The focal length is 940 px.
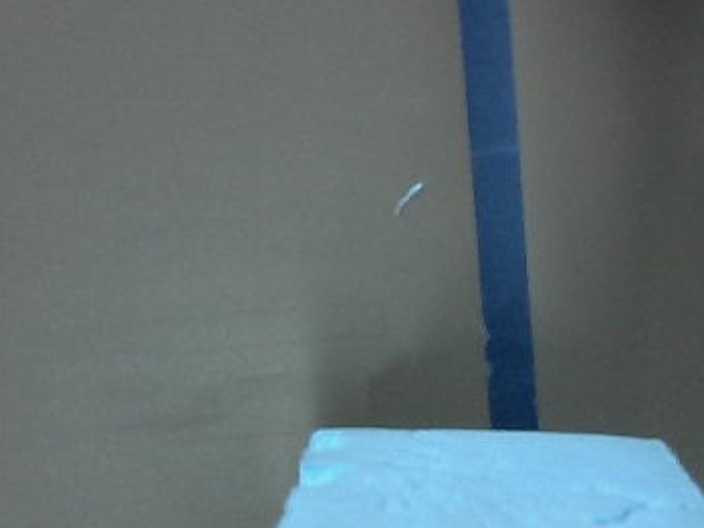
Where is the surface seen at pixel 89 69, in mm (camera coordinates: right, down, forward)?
(-52, -39, 195)

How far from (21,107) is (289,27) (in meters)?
0.057

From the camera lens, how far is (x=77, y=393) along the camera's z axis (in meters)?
0.199

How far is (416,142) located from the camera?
0.190 m

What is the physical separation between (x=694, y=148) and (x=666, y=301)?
31mm

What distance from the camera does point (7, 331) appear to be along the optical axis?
7.87 inches

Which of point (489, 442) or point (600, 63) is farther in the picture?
point (600, 63)

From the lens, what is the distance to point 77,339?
199 mm

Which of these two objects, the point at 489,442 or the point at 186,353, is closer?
the point at 489,442

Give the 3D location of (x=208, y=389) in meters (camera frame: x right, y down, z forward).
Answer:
(-0.030, 0.026, 0.197)

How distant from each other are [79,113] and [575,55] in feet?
0.328

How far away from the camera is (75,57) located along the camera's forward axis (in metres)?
0.195

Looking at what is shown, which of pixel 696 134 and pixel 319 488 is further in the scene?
pixel 696 134

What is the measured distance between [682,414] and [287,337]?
0.083m

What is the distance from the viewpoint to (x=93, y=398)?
0.653 ft

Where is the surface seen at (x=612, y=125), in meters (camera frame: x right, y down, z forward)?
(0.052, -0.028, 0.186)

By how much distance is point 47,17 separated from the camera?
0.195 meters

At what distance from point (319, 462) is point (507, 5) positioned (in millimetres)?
101

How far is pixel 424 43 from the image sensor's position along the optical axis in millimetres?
189

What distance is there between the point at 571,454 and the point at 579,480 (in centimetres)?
1.1

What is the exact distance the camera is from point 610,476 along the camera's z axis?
0.132 m
